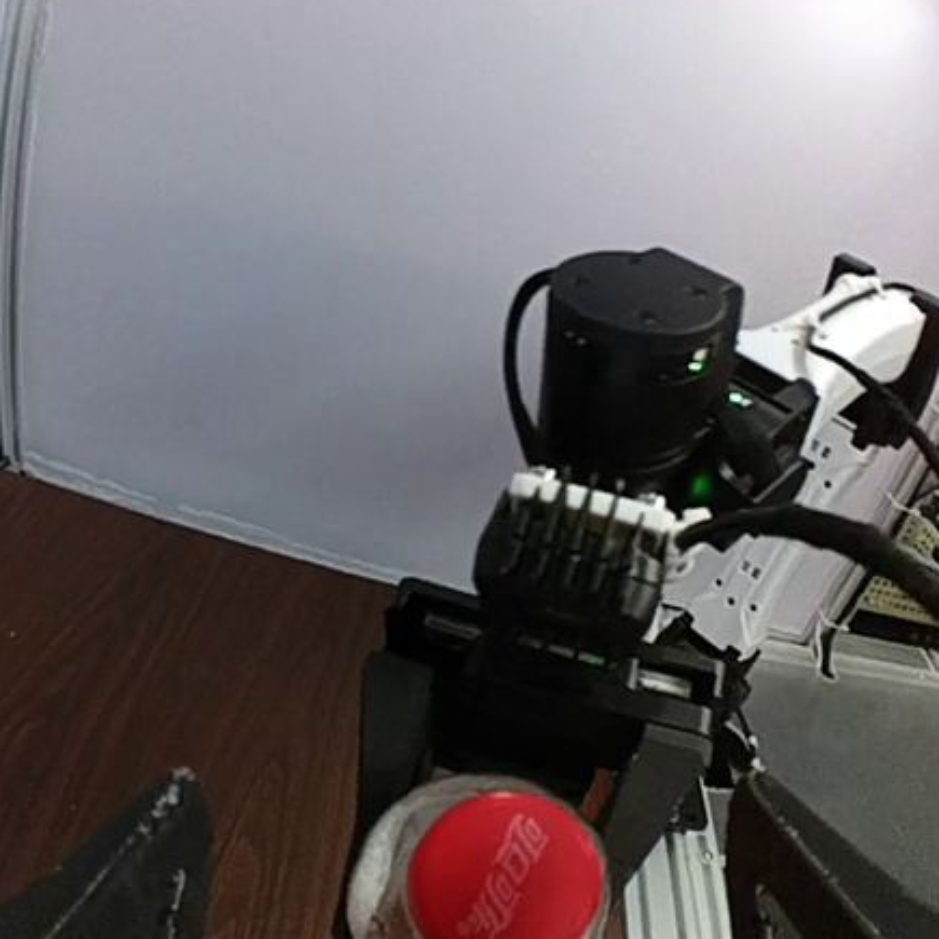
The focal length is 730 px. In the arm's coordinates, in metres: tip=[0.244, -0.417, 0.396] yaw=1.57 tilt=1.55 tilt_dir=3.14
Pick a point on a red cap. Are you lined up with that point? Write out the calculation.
Red cap: at (508, 864)
Spot straight below the gripper: below the image
Offset right in the image ≈ 0.020 m
Offset up in the image ≈ 0.027 m
Image right, in the arm's axes = (cos(yaw), sin(yaw)) = (cos(1.57), sin(1.57)) = (0.001, 1.000)
Image up, in the arm's axes = (-sin(yaw), cos(yaw)) = (-1.000, 0.001)
Move = offset right · image right + offset up · image up = 0.020 · (0.001, 1.000) + 0.027 · (-1.000, 0.001) = (-0.027, 0.020) m
Goal = tip + move = (0.244, -0.417) + (-0.027, 0.020) = (0.217, -0.397) m
Distance to move = √((-0.027)² + 0.020²) = 0.034 m
Lined up (within 0.02 m)? 0.034 ≥ 0.02, so no
